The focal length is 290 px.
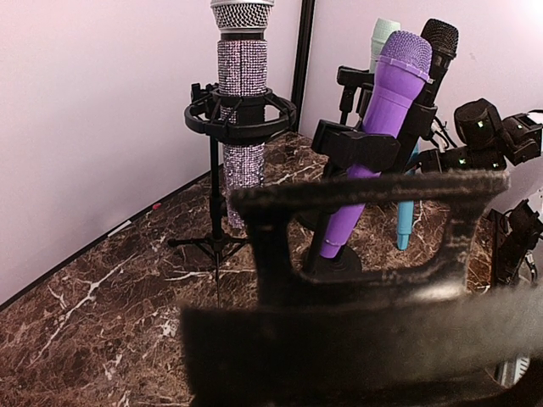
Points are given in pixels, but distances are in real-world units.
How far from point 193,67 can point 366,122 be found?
0.461 meters

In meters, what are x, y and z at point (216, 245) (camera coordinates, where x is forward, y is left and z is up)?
(0.441, 0.073, -0.063)

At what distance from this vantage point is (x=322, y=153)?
219mm

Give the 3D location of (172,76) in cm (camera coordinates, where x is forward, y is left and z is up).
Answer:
(52.9, 18.5, 25.8)

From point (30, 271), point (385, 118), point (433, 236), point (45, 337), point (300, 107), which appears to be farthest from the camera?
point (300, 107)

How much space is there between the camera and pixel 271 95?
0.234 m

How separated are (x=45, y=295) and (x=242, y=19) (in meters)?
0.522

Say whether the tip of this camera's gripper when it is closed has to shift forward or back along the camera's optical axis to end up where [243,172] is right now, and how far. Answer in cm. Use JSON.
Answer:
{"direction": "forward", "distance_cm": 16.7}

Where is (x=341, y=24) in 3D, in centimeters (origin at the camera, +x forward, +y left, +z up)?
(73.6, -23.0, 54.0)

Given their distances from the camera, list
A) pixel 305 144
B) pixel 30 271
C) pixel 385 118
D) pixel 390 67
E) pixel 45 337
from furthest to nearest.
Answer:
pixel 305 144, pixel 30 271, pixel 45 337, pixel 385 118, pixel 390 67

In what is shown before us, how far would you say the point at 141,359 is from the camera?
0.087 m

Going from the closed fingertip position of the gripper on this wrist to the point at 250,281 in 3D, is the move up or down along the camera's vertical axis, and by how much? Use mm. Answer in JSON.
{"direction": "down", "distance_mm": 74}

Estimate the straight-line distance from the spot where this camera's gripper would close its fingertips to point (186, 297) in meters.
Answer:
0.385

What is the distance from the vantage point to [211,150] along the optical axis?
1.146ft

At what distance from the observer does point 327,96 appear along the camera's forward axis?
2.931 ft

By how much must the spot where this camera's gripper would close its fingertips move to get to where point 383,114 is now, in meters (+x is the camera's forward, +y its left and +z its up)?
(0.132, -0.098, 0.131)

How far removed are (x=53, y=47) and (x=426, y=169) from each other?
2.138 ft

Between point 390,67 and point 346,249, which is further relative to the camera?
point 346,249

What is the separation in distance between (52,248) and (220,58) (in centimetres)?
48.5

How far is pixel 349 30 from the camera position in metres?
0.735

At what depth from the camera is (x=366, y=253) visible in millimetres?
544

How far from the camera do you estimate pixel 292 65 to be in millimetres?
864

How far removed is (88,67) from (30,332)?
0.447 m

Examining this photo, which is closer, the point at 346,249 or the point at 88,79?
the point at 88,79

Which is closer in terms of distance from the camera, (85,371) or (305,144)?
(85,371)

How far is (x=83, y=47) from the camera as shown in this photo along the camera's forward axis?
0.353m

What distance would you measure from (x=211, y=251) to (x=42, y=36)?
0.466 meters
